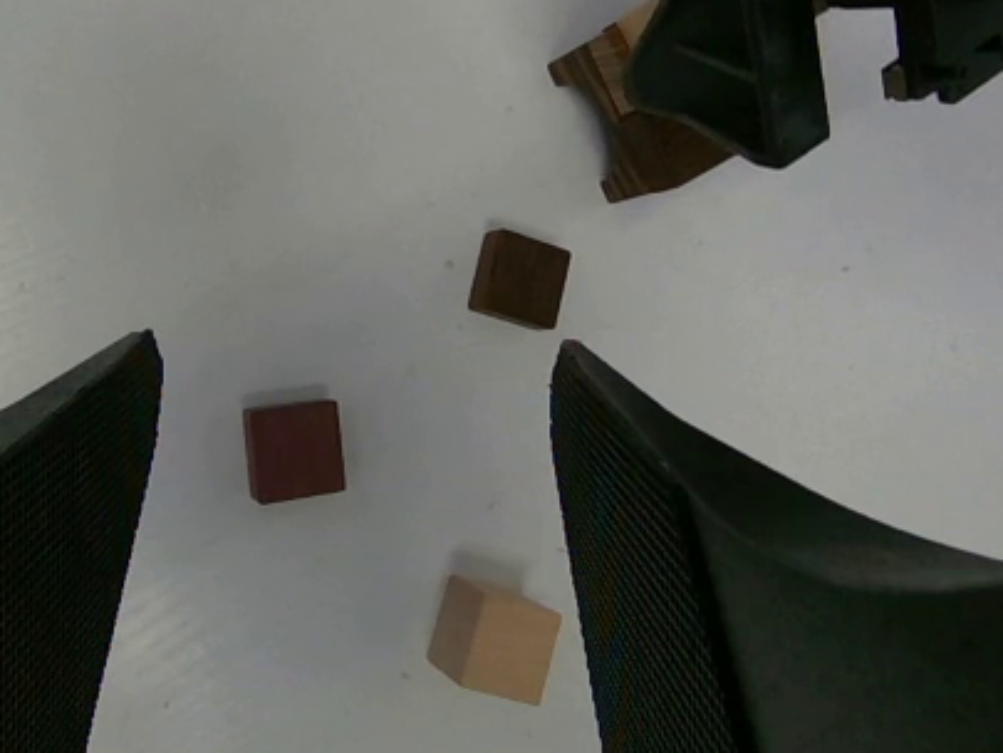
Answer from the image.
Hey, can you tell me if the reddish block at x=295, y=447 is narrower than 7 cm?
Options: No | Yes

Yes

left or right: which way does the tan block at x=491, y=637 go to reach the reddish block at x=295, y=447?
Options: right | left

left

Is the tan block at x=491, y=637 more than 3 cm in width?
Options: Yes | No

Yes

In the frame, which way do you look from the reddish block at x=295, y=447 to find the tan block at x=491, y=637: down or up?
Options: down | up

down

